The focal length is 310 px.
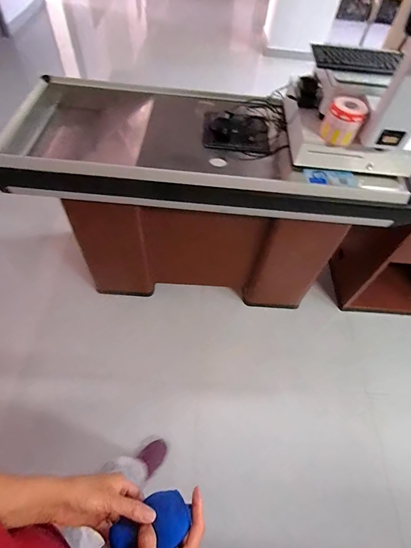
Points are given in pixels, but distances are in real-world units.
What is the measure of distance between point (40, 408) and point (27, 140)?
1.240m

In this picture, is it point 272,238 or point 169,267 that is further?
point 169,267

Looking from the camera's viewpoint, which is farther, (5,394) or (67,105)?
(5,394)

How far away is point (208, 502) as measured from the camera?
4.339 ft

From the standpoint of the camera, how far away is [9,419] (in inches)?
59.77

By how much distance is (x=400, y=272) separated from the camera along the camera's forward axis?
1.417m

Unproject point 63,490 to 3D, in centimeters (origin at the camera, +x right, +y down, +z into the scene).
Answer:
(-18.1, 27.7, 39.8)

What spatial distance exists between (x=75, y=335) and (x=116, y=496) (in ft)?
4.562

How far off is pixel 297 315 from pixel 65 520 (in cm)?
142.9

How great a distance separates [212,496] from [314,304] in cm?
101.5

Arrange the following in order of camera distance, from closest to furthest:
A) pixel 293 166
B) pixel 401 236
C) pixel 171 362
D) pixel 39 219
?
pixel 293 166 → pixel 401 236 → pixel 171 362 → pixel 39 219

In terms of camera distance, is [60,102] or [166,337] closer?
[60,102]

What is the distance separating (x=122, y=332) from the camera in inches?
65.71

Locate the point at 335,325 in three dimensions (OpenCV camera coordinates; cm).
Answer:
(68.9, 27.5, 164.1)

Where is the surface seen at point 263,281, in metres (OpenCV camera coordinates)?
(0.283, 0.038, 1.512)

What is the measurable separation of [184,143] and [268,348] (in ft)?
3.660

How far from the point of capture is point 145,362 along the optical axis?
1.631 meters

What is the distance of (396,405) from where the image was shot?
208.9cm

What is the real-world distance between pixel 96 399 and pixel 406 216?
156.6cm

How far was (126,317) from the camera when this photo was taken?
1.673 meters

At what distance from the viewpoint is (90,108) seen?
130.7 centimetres

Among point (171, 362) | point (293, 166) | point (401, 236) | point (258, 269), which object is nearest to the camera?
point (293, 166)

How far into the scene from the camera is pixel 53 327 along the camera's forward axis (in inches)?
68.38
